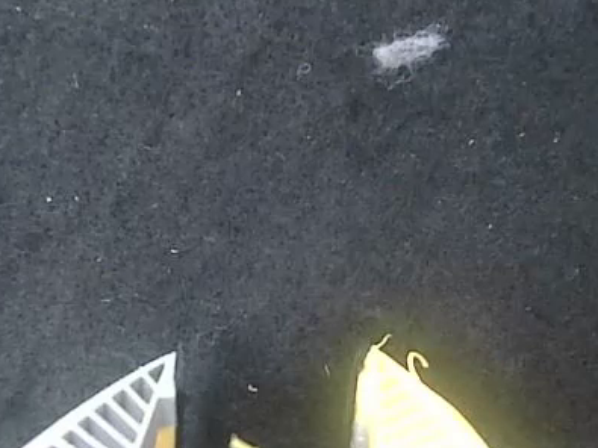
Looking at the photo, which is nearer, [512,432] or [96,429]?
[96,429]

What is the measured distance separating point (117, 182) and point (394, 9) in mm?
77

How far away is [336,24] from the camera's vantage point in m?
0.165

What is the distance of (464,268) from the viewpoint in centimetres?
15.8

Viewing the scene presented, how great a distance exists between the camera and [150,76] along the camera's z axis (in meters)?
0.164

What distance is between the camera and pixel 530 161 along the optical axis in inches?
6.33

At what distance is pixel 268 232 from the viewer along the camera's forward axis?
16.0 cm

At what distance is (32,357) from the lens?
15.8cm

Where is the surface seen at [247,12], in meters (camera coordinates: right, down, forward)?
(-0.012, -0.050, 0.164)

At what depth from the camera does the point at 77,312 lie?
159 mm

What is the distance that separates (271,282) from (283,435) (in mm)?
35

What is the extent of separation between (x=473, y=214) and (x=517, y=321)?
26mm

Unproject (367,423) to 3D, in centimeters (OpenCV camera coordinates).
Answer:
(1.2, 3.4, 11.8)

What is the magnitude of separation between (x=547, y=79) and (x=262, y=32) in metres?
0.066

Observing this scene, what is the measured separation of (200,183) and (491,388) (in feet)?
0.266

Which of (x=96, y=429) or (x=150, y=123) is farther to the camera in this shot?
(x=150, y=123)

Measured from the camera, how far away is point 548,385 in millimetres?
156

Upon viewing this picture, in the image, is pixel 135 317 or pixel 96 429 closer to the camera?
pixel 96 429

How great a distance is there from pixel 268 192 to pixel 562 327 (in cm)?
7.3

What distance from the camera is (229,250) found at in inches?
6.29

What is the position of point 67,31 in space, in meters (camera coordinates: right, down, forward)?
(-0.056, -0.047, 0.165)
